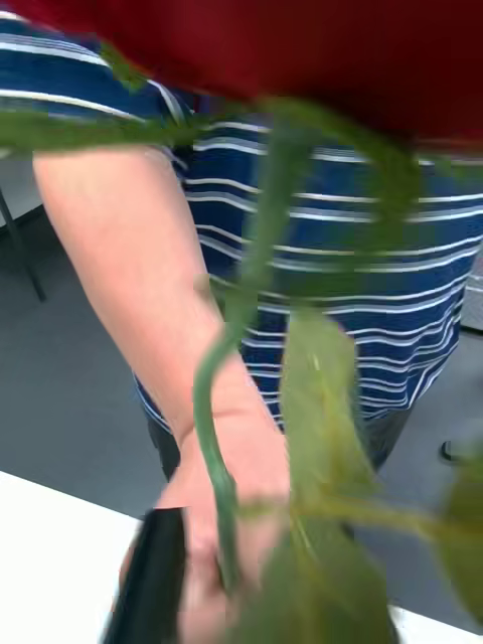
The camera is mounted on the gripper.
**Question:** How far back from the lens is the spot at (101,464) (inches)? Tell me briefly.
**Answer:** Maybe 51.1 inches.

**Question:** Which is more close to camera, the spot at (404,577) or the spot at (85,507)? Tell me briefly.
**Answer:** Closer: the spot at (85,507)

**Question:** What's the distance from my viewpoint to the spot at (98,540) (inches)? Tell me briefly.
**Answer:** The spot at (98,540) sits about 17.3 inches away.

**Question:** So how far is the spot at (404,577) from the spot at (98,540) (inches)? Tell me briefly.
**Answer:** ~37.0 inches

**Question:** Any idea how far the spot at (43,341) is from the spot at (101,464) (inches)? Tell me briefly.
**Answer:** Approximately 28.1 inches.

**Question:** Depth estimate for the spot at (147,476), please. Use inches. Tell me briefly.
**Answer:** Roughly 49.8 inches from the viewpoint.

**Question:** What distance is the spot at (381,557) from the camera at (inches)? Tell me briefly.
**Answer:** Depth: 41.9 inches.

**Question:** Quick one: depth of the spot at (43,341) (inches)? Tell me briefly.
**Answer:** About 68.5 inches from the camera.

